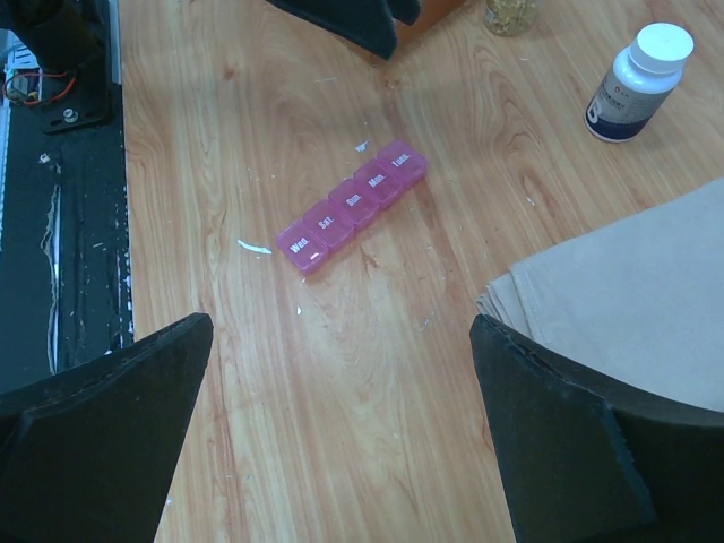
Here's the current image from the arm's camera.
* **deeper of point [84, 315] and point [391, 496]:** point [84, 315]
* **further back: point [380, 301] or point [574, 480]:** point [380, 301]
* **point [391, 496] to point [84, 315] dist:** 289 mm
